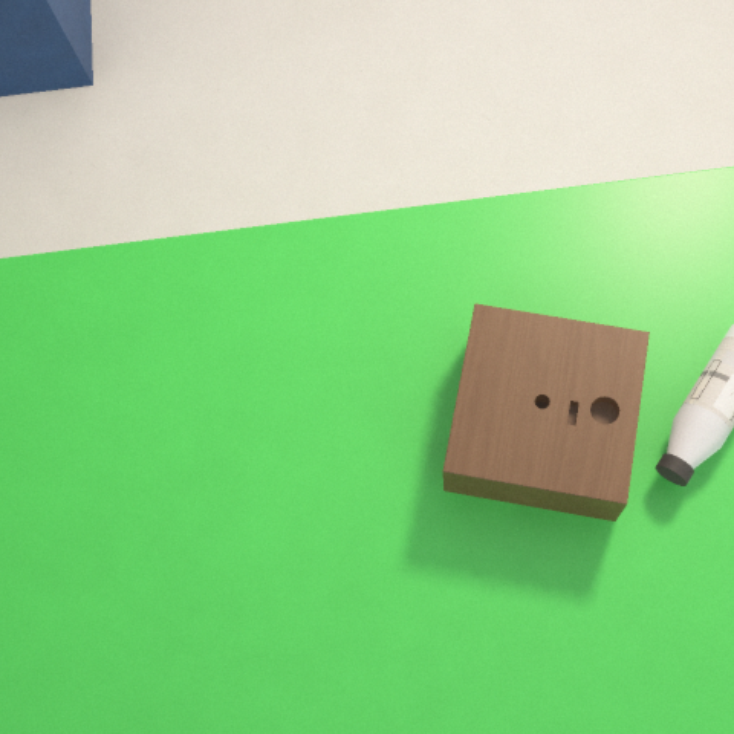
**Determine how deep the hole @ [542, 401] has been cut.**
1.9 cm

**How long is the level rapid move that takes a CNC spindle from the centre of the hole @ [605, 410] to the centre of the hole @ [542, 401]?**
5.2 cm

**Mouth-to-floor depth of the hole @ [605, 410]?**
1.5 cm

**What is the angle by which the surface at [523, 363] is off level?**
0°

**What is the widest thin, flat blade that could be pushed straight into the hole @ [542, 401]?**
1.3 cm

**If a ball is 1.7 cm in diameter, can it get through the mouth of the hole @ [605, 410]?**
Yes

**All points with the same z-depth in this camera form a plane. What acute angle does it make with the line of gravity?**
70°

